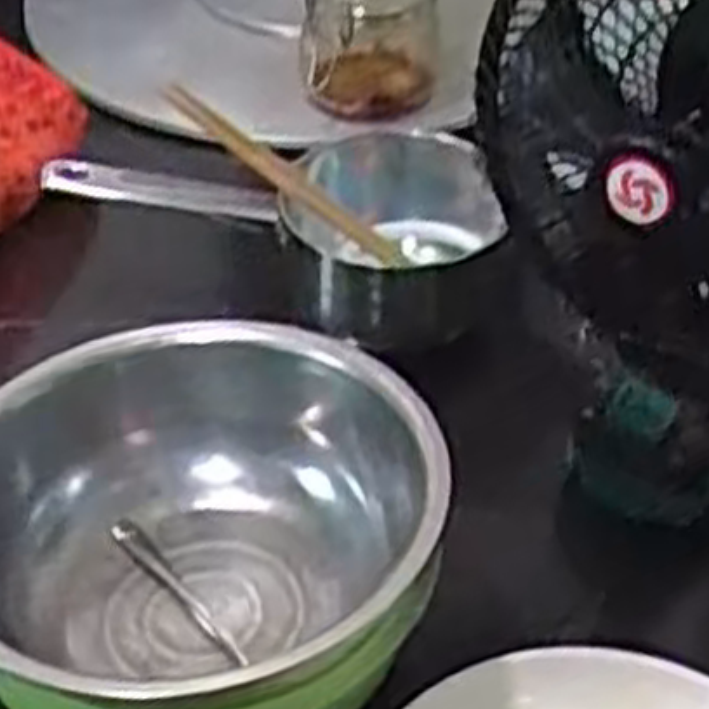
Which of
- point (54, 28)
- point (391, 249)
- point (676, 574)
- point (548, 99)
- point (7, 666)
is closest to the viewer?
point (7, 666)

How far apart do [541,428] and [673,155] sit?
0.789 feet

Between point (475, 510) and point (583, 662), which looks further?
point (475, 510)

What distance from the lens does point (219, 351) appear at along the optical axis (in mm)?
691

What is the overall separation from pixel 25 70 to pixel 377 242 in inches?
9.92

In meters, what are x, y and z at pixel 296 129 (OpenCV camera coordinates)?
(-0.043, -0.161, 1.011)

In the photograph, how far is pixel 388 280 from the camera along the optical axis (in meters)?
0.783

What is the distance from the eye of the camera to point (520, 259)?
0.782m

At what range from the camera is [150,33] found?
3.631 ft

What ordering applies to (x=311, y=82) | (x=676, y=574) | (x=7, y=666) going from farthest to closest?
1. (x=311, y=82)
2. (x=676, y=574)
3. (x=7, y=666)

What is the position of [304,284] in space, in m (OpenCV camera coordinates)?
(-0.029, -0.040, 0.792)

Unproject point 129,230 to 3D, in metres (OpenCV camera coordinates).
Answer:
(-0.133, -0.074, 0.819)

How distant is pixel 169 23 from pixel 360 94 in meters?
0.202

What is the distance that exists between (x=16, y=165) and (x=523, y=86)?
41.4 centimetres

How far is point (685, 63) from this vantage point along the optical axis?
551 mm

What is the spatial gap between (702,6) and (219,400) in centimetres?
28.8

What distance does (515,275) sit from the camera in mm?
791

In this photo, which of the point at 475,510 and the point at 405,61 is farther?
the point at 405,61

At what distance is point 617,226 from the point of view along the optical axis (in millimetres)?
578

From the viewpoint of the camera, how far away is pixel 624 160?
56.0 cm

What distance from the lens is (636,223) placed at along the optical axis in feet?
1.865

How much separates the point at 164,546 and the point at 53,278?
0.221 meters

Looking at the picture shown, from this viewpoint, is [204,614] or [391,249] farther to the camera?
[391,249]
